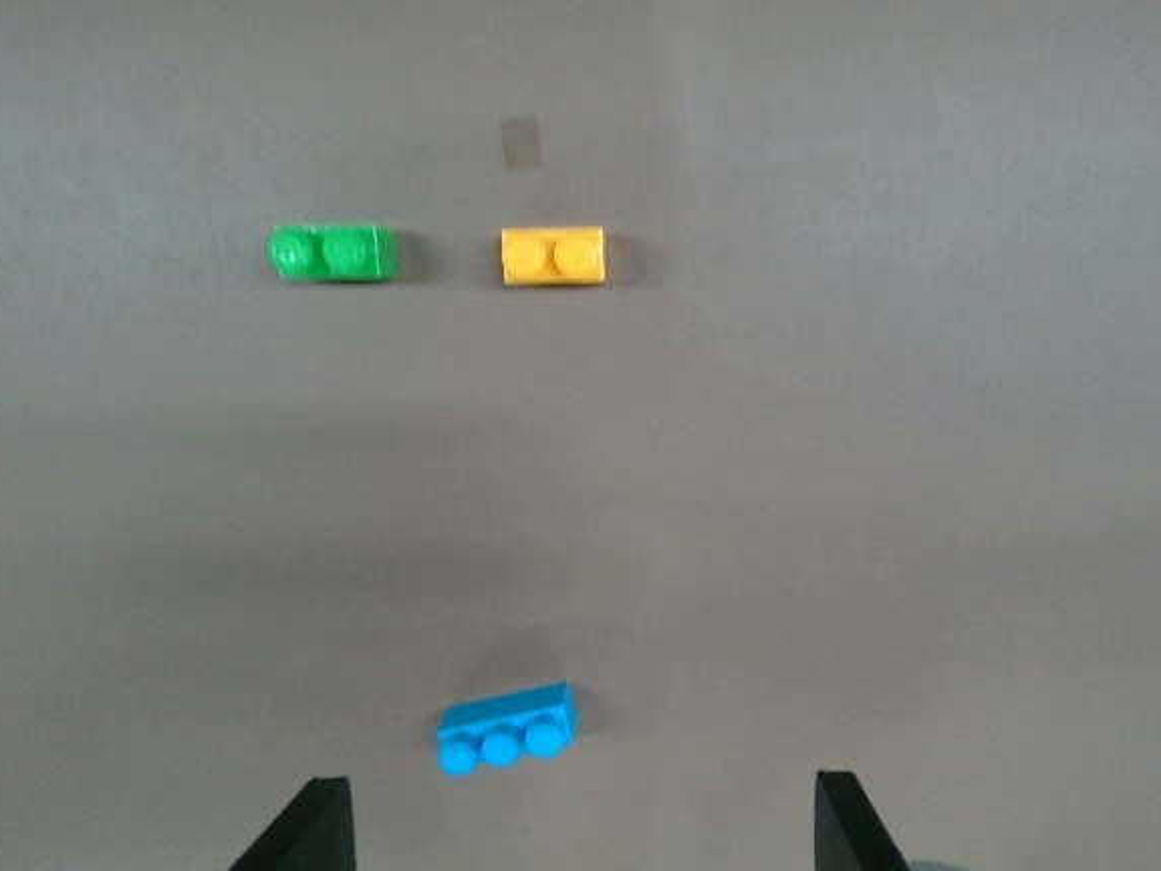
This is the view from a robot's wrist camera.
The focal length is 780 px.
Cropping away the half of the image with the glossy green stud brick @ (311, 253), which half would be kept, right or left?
right
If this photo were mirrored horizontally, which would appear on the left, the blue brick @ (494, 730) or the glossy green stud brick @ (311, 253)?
the blue brick
